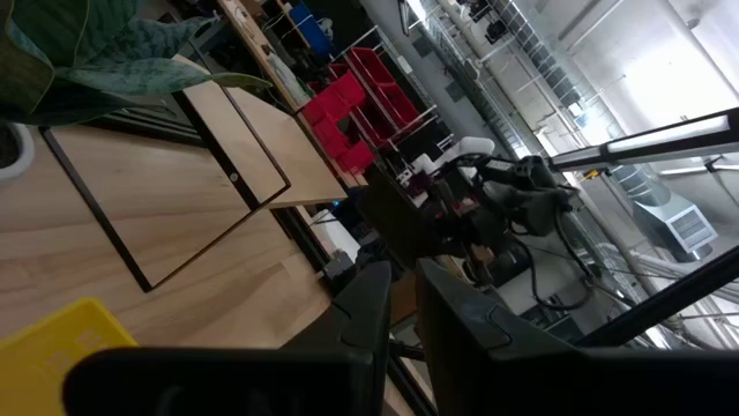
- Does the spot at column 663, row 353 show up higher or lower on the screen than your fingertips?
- lower
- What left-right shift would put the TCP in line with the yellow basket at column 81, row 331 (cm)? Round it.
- 20 centimetres left
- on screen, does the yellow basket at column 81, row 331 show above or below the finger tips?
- below
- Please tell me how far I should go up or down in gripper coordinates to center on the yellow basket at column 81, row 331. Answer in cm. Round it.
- 10 centimetres down
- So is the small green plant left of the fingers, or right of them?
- left
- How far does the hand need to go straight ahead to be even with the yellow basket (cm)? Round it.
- roughly 11 centimetres
